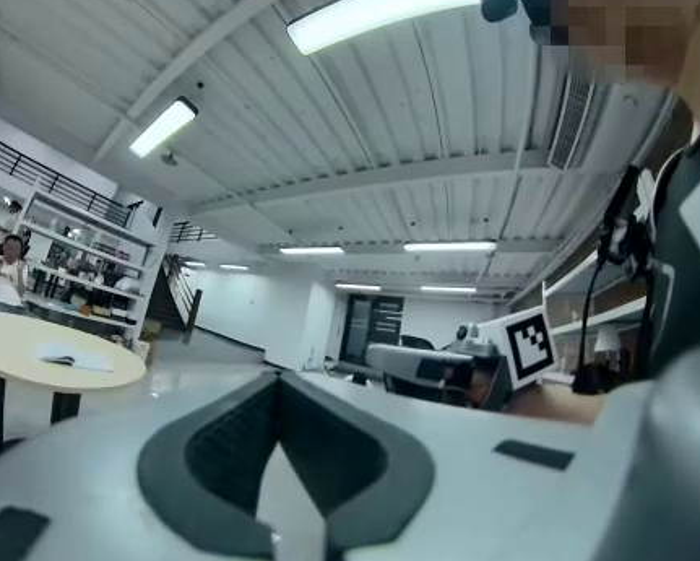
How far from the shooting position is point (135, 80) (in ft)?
3.763

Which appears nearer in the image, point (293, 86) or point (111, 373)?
point (111, 373)

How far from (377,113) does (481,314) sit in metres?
5.895

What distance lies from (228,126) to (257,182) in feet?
3.361

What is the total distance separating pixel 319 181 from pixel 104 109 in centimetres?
261.2

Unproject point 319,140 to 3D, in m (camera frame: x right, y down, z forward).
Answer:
(-0.237, -1.309, 2.078)

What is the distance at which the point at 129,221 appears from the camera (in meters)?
5.935

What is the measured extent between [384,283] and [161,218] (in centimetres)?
490.3

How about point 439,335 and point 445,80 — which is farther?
point 439,335

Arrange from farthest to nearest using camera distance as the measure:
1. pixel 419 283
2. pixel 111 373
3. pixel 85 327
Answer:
1. pixel 419 283
2. pixel 85 327
3. pixel 111 373

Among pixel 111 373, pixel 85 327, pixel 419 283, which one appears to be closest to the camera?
pixel 111 373

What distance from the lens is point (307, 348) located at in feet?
18.316

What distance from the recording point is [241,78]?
1366 mm

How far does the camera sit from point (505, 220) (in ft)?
10.217

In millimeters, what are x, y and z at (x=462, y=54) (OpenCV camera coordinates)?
(810, -1359, 1186)

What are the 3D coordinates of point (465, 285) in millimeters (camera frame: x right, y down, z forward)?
(2512, 135, 5403)

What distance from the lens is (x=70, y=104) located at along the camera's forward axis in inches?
43.99

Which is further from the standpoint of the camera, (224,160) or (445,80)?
(224,160)

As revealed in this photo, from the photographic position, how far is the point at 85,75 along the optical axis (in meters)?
0.894

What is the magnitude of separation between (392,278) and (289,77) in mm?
4965

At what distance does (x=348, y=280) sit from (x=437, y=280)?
2.081m

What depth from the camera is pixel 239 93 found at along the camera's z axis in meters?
1.495

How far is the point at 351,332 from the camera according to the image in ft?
22.109
